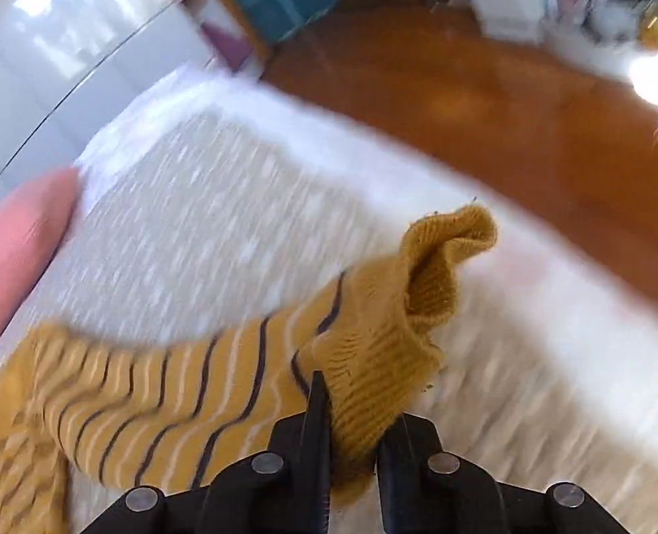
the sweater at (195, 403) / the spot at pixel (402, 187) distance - 8 inches
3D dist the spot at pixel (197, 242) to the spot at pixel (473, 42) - 67 inches
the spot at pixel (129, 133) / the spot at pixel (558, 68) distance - 55 inches
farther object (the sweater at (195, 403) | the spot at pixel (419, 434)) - the sweater at (195, 403)
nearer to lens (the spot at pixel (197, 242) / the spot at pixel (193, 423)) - the spot at pixel (193, 423)
